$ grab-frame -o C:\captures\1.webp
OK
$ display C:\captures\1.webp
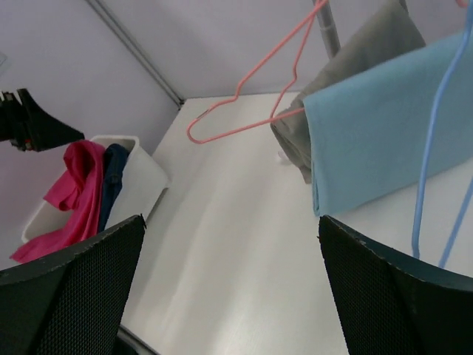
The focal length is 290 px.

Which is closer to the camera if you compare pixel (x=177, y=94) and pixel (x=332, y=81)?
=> pixel (x=332, y=81)
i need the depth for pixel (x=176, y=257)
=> 0.680 meters
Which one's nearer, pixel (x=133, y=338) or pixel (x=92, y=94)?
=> pixel (x=133, y=338)
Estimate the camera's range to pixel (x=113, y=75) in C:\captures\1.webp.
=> 0.907 meters
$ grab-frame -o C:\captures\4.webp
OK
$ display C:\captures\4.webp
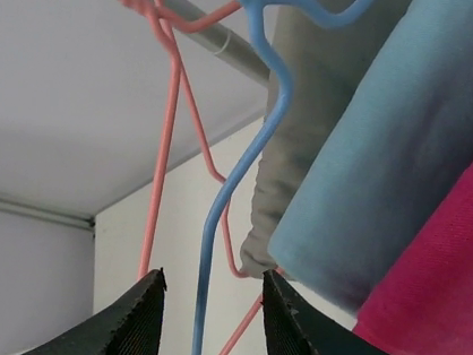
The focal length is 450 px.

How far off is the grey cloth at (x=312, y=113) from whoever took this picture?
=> 0.311 meters
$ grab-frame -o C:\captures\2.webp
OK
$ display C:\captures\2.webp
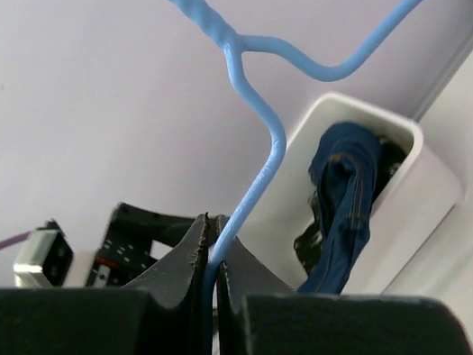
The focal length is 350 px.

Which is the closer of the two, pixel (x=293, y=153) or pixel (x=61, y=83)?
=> pixel (x=61, y=83)
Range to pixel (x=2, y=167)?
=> 0.556 meters
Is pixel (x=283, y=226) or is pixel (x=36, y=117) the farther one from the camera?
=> pixel (x=283, y=226)
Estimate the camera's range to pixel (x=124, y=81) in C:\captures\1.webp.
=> 0.940 meters
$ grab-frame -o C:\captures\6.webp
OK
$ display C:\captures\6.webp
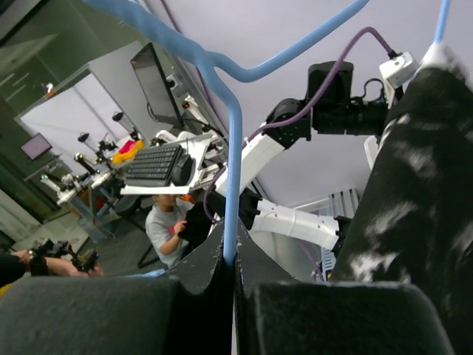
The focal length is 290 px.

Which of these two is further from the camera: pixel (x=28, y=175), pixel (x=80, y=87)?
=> pixel (x=28, y=175)
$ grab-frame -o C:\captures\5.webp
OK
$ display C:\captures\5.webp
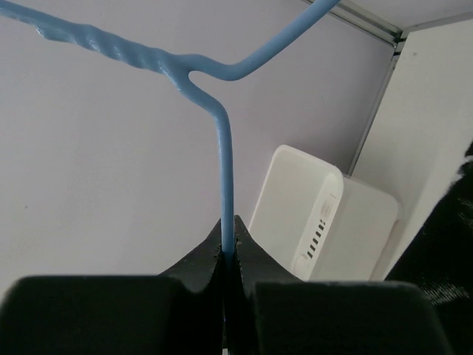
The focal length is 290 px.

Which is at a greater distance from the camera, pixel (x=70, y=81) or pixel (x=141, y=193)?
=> pixel (x=141, y=193)
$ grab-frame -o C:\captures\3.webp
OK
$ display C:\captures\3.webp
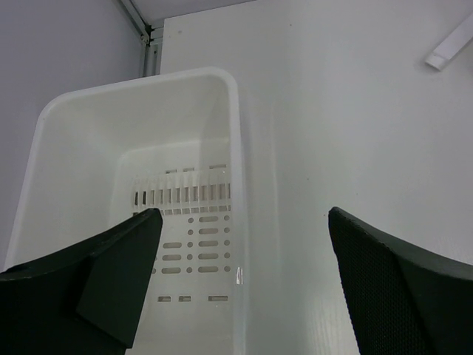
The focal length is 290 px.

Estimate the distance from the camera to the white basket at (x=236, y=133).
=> 0.312 meters
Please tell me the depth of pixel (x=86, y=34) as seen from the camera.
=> 0.494 meters
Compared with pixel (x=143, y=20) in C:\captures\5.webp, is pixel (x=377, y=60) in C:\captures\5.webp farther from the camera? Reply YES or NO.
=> YES
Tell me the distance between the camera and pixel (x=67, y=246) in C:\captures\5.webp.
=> 0.615 meters
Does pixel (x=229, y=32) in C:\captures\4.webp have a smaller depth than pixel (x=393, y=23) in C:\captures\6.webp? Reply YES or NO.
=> YES
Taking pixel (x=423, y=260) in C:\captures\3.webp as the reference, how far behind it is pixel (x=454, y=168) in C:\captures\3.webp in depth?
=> 0.333 meters
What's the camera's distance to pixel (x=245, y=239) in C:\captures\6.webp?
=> 0.110 meters
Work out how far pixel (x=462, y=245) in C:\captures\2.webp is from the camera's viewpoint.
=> 0.527 meters
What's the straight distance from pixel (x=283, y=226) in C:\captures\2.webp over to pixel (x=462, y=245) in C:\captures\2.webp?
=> 0.328 meters
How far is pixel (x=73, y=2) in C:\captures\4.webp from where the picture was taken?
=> 0.498 meters
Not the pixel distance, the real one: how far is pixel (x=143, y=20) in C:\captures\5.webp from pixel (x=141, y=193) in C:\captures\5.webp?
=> 0.340 meters
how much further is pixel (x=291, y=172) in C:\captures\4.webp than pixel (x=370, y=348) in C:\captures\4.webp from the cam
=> 0.227 meters
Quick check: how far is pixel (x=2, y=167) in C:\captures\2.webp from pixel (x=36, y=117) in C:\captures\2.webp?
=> 0.104 meters
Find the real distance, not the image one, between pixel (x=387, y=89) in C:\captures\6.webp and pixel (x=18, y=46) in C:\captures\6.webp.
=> 4.669 meters
